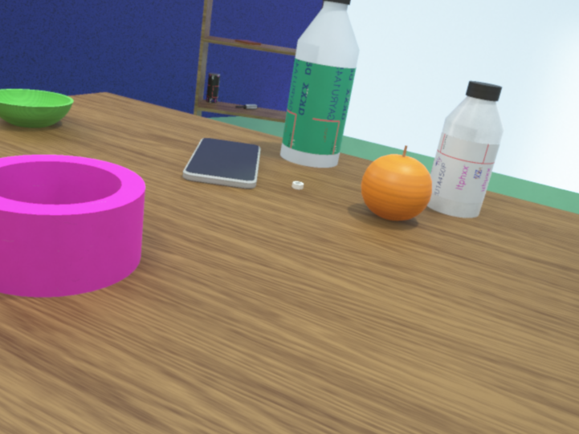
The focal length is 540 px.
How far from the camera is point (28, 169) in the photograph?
33.9cm

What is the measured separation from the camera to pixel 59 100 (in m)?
0.62

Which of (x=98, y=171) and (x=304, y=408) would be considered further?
(x=98, y=171)

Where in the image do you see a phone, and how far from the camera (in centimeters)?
[224, 164], 53.7 centimeters

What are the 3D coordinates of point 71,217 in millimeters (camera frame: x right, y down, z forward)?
(-112, 0, 275)

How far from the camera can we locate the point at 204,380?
0.807ft

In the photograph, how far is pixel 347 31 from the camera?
0.57 metres

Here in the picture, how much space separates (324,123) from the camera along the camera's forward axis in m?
0.59

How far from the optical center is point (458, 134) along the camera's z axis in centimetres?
50.1

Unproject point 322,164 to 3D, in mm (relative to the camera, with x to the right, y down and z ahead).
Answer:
(37, -60, 609)

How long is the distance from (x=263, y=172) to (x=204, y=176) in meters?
0.08

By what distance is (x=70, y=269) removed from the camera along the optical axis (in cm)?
28.6

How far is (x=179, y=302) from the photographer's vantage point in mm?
304

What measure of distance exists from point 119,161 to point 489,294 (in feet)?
1.15

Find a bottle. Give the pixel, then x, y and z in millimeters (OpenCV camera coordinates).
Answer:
(467,152), at (164, -59, 500)

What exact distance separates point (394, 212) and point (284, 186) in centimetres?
11.8

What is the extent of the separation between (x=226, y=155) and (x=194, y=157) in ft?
0.13

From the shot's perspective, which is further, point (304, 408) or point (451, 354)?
point (451, 354)

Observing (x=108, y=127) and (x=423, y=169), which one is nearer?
(x=423, y=169)
